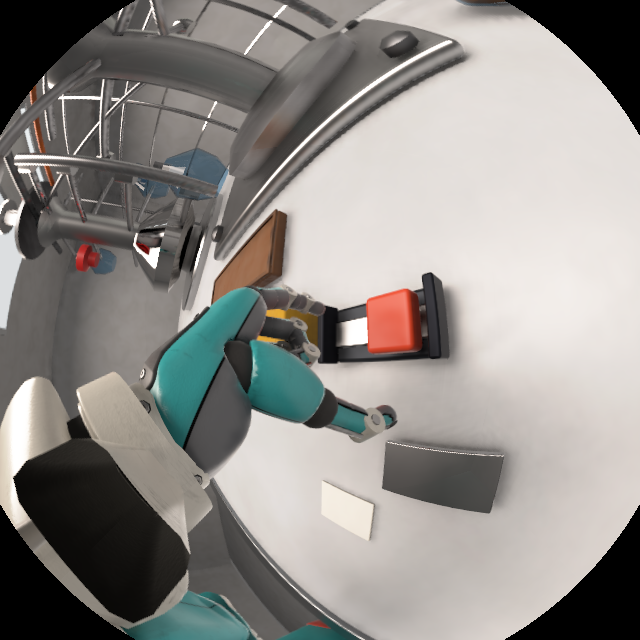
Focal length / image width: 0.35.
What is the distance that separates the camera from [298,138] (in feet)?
0.993

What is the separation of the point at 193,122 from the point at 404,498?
4.383 metres

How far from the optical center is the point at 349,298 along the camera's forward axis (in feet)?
0.688

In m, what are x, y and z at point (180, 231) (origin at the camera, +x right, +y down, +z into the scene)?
(-0.777, -0.493, 1.003)

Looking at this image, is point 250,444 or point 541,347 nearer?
point 541,347

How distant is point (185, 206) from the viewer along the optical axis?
34.60 inches

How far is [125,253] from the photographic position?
10.927ft

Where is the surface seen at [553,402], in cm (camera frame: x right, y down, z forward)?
(13.1, 4.6, 6.8)

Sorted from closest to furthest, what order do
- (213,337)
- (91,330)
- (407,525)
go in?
(213,337), (407,525), (91,330)

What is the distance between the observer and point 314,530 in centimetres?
18.9

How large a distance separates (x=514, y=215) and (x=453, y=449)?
0.158 m

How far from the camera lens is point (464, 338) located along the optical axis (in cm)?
12.2

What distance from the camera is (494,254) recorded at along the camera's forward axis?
10.9 centimetres

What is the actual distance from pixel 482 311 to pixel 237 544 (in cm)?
553.6

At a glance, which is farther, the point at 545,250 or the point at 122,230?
the point at 122,230

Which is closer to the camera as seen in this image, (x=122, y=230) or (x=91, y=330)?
(x=122, y=230)

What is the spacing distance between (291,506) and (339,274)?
31.0 cm

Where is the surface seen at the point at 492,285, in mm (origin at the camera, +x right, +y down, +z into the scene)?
(109, -22, 110)

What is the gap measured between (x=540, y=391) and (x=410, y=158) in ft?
0.725

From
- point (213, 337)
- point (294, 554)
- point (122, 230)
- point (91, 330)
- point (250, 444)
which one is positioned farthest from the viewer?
point (91, 330)

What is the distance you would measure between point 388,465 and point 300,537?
8.82 inches

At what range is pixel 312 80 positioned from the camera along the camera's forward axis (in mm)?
256

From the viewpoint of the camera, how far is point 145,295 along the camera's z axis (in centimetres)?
361.0
